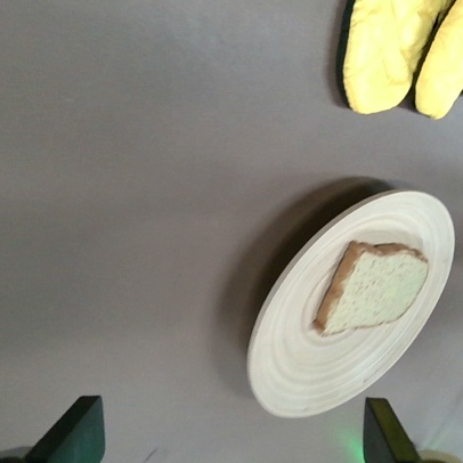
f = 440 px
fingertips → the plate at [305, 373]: 37.5 cm.
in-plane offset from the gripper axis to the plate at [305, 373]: Right: 6.2 cm and down: 10.9 cm.
